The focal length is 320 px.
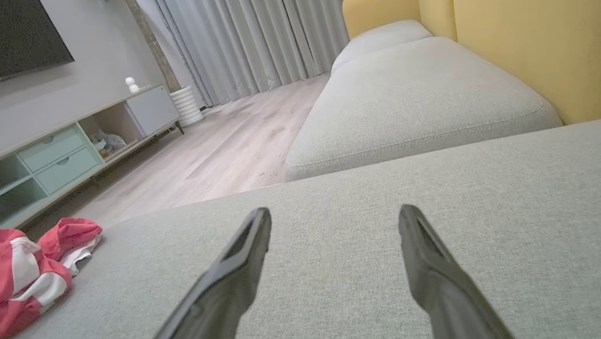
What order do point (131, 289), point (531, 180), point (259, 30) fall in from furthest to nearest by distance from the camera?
point (259, 30), point (131, 289), point (531, 180)

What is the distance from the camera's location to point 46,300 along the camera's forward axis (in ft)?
1.31

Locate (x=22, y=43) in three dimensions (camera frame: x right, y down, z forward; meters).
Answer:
(-1.888, -0.854, 2.304)

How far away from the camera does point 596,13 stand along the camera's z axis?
434 mm

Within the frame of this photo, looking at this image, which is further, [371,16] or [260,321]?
[371,16]

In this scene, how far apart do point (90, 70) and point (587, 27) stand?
3293 millimetres

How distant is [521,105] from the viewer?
0.55 m

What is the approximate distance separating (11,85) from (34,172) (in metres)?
0.76

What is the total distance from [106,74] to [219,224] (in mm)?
3114

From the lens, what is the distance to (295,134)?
6.690 ft

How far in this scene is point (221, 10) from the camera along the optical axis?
374.8 cm

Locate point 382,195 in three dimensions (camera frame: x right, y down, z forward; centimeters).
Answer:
(9.5, 3.1, 36.1)

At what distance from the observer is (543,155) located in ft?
1.09

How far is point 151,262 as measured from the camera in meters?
0.42

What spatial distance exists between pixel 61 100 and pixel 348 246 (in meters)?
2.97

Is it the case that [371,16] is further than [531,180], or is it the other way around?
[371,16]

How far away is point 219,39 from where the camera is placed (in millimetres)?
3897

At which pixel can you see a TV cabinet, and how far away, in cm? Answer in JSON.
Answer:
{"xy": [34, 159], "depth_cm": 196.9}
